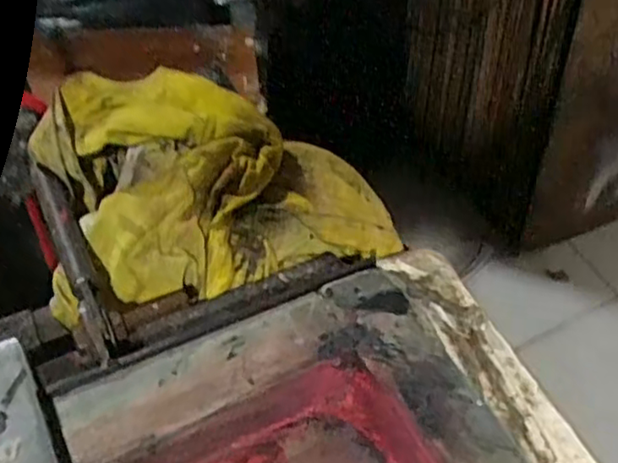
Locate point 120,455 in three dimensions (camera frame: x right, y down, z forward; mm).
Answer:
(-76, 90, 265)

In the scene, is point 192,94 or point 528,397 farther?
point 192,94

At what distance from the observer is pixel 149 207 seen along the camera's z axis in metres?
0.36

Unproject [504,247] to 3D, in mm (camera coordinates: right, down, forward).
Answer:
(387, 33, 1308)

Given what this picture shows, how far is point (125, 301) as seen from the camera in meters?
0.35

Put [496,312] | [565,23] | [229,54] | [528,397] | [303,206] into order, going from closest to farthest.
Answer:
1. [528,397]
2. [303,206]
3. [229,54]
4. [565,23]
5. [496,312]

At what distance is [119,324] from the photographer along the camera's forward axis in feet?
1.01

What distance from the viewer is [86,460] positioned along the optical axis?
263 millimetres

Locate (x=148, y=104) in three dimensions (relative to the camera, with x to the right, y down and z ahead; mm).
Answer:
(-93, -74, 384)

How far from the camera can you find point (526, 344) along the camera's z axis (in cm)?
129.0

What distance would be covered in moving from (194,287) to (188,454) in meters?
0.10

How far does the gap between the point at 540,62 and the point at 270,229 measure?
3.569 ft

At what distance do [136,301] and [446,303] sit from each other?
0.565 ft

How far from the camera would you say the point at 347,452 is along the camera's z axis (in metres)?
0.31

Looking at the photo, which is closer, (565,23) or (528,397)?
(528,397)

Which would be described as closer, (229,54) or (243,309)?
(243,309)

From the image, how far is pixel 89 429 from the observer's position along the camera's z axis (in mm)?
271

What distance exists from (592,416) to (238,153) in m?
1.11

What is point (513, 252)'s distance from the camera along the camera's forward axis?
1.31 metres

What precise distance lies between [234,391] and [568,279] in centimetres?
115.2

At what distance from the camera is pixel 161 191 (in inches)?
14.57

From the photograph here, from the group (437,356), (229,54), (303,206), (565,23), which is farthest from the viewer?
(565,23)

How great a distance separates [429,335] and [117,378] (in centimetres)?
14.3
